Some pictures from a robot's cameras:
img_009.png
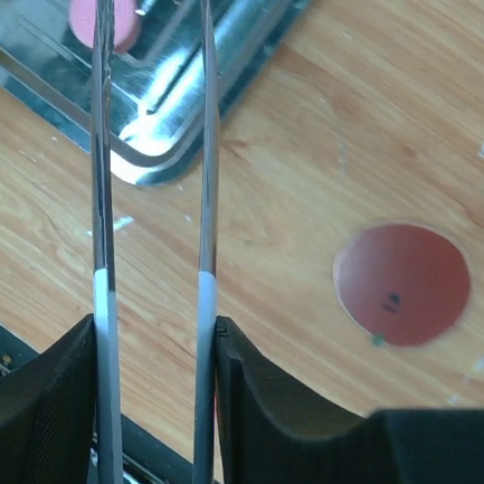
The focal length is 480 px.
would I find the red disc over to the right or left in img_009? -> right
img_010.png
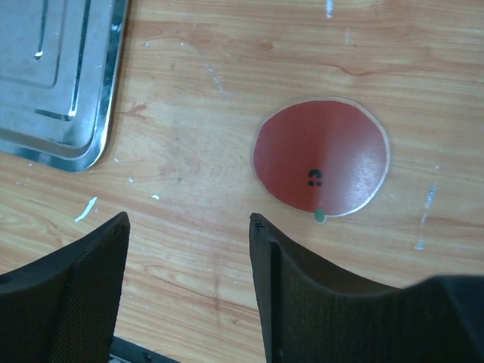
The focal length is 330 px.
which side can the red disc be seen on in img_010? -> right
